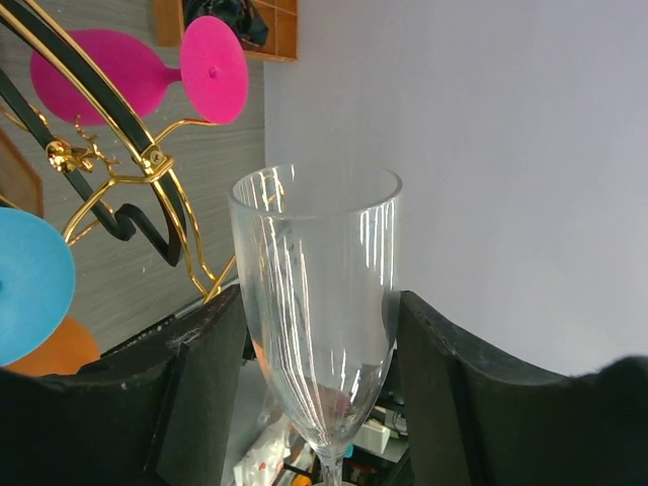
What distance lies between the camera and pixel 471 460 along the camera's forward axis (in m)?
0.068

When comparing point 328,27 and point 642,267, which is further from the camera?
point 328,27

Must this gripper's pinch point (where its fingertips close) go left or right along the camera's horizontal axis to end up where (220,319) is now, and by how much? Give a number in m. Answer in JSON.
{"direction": "left", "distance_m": 0.025}

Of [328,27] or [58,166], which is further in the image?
[328,27]

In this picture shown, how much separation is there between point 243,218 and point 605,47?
2.525 feet

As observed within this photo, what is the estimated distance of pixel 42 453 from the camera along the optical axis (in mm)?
42

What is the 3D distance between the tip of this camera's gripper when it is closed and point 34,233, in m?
0.151

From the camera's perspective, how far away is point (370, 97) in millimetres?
806

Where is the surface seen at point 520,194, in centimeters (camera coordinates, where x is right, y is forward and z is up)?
(37.2, 74.3, 9.4)

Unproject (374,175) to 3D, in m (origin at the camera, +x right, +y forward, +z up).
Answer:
(0.017, 0.137, 0.024)

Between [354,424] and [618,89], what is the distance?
755 millimetres

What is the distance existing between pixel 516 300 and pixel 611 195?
255mm

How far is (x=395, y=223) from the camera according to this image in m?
0.117

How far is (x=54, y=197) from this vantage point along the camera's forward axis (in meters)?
0.466

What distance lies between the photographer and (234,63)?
314 millimetres

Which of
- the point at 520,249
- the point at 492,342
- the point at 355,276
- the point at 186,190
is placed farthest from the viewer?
the point at 492,342

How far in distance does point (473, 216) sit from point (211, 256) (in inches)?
20.52

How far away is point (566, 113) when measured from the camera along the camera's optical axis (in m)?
0.677

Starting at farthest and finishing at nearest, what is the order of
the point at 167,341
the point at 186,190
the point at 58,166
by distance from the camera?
the point at 186,190
the point at 58,166
the point at 167,341

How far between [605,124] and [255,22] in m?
0.615

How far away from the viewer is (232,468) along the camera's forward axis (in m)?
0.942

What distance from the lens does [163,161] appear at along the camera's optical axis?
0.793ft

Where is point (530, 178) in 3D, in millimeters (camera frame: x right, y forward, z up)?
(383, 729, 122)

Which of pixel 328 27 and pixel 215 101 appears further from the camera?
pixel 328 27

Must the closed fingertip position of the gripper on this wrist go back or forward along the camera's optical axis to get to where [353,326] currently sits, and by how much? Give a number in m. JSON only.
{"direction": "back", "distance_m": 0.028}

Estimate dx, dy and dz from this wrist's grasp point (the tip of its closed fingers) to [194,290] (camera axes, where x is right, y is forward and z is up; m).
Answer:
(-0.235, 0.576, -0.067)

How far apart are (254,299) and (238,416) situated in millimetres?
925
